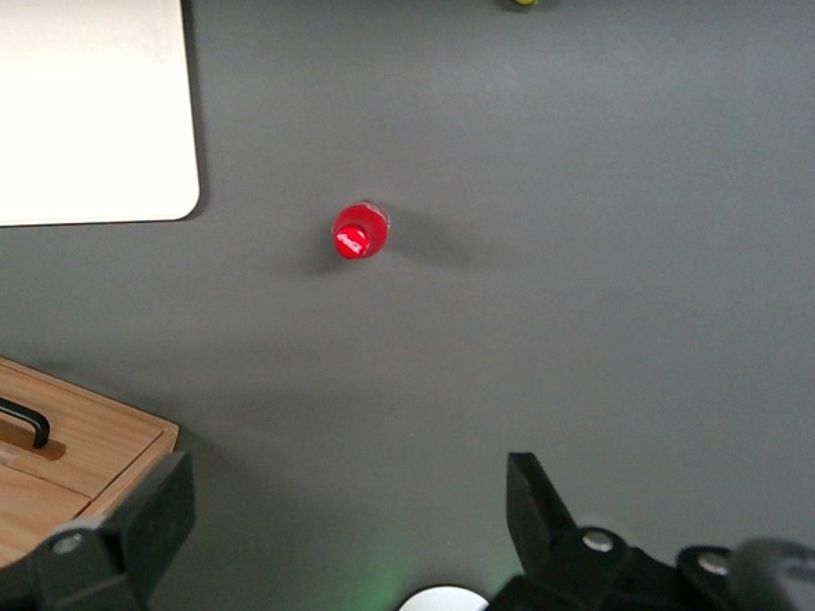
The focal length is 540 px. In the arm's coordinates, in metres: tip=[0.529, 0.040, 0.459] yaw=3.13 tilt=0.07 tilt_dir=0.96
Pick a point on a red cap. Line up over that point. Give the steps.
Red cap: pixel (359, 233)
Going straight down, the gripper lands at: (388, 248)
Offset right in the picture: about -0.018 m
Offset up in the picture: about 0.034 m
Picture right, in the arm's axes = (cos(yaw), sin(yaw)) = (cos(3.13), sin(3.13)) = (-1.000, 0.012)
Picture up, in the arm's axes = (-sin(yaw), cos(yaw)) = (-0.012, -1.000)
Move = offset right * picture right + offset up * picture up = -0.018 * (-1.000, 0.012) + 0.034 * (-0.012, -1.000) = (0.018, -0.034) m
Target = tip + move = (0.529, 0.040) + (0.018, -0.034) = (0.547, 0.006) m
Distance to move = sqrt(0.018^2 + (-0.034)^2) = 0.038 m
Lined up before the move (within 0.02 m)? 0.038 >= 0.02, so no
